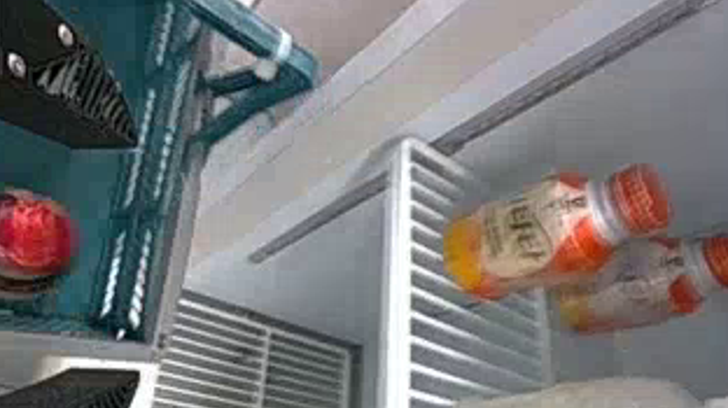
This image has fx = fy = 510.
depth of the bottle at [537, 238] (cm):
30.8
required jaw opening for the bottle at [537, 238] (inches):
2.5
